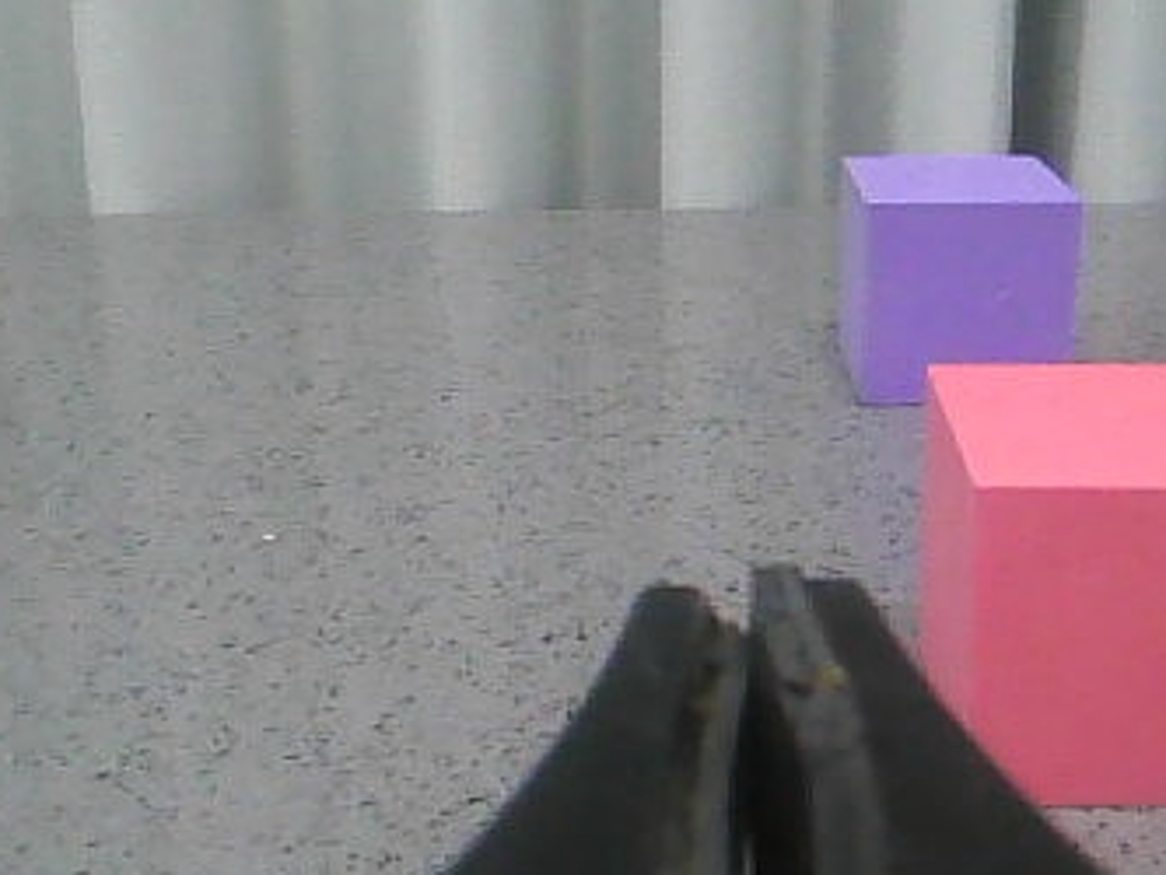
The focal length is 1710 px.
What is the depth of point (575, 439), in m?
0.468
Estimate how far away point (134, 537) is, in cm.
40.9
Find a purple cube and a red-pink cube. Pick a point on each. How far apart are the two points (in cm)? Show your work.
Purple cube: pixel (961, 246), depth ≈ 47.9 cm
Red-pink cube: pixel (1132, 523), depth ≈ 28.5 cm
Offset in the image plane ≈ 5.3 cm
Depth offset = 47.9 - 28.5 = 19.4 cm
Total distance = sqrt(offset in the image plane^2 + depth offset^2) = sqrt(5.3^2 + 19.4^2) = 20.1 cm
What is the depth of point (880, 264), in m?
0.480
